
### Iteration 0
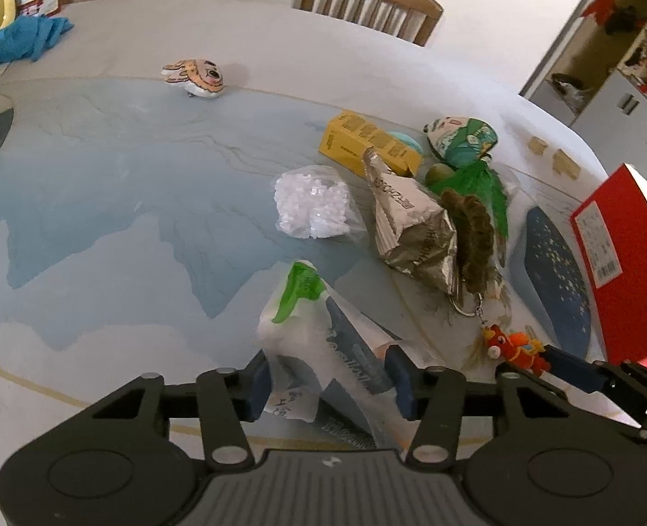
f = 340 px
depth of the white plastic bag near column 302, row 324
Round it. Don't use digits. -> fourteen centimetres
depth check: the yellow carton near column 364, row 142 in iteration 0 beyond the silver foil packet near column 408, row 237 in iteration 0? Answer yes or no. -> yes

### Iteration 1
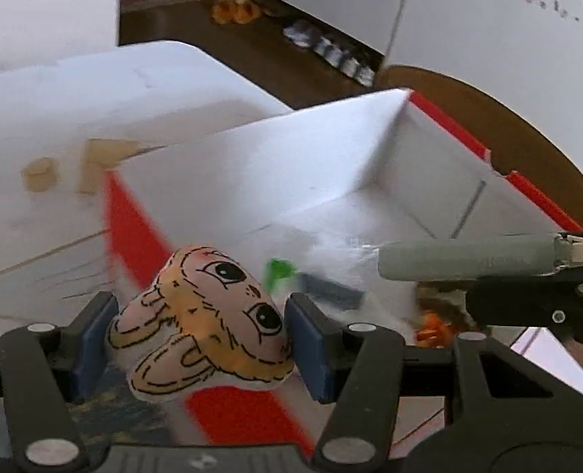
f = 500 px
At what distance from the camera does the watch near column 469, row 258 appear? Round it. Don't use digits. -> eighteen centimetres
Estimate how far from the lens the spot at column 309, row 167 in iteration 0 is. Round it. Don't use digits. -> twenty-two centimetres

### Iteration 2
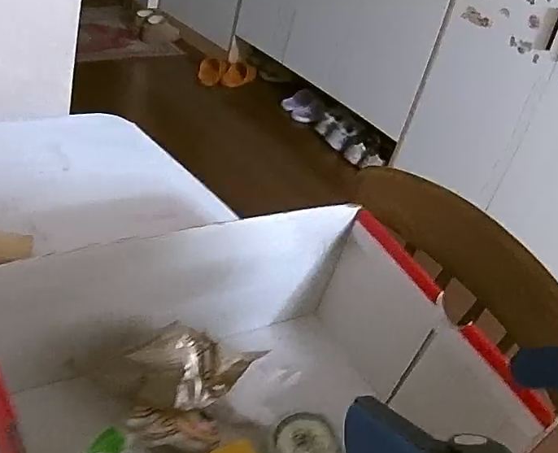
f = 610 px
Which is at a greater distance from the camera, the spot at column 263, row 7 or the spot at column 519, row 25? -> the spot at column 263, row 7
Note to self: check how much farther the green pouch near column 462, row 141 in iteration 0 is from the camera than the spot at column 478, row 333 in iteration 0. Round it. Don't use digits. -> six centimetres

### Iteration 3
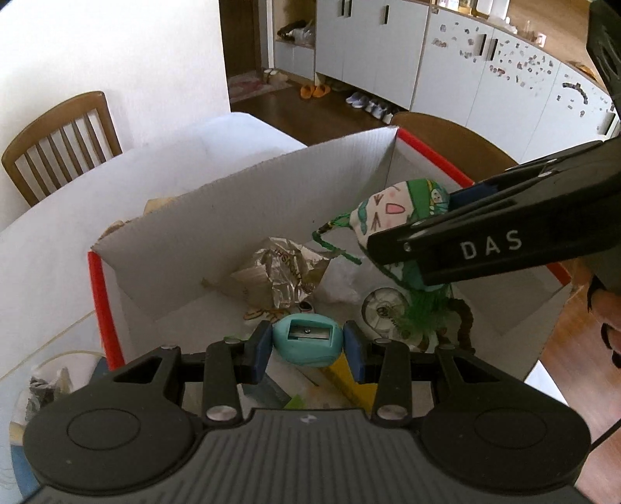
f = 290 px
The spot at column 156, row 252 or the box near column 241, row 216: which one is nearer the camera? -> the spot at column 156, row 252
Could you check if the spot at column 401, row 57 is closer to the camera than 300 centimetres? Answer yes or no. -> yes
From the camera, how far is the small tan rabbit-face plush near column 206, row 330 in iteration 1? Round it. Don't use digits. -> thirteen centimetres
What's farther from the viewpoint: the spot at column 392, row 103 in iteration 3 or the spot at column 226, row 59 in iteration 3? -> the spot at column 226, row 59 in iteration 3
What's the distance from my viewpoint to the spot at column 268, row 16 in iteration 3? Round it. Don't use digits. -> two hundred one centimetres
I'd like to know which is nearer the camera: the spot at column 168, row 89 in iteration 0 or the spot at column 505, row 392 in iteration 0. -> the spot at column 505, row 392 in iteration 0
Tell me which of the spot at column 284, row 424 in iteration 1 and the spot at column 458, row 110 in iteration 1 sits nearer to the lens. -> the spot at column 284, row 424 in iteration 1
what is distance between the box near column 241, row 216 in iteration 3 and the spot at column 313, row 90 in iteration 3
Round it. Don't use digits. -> two hundred forty-one centimetres
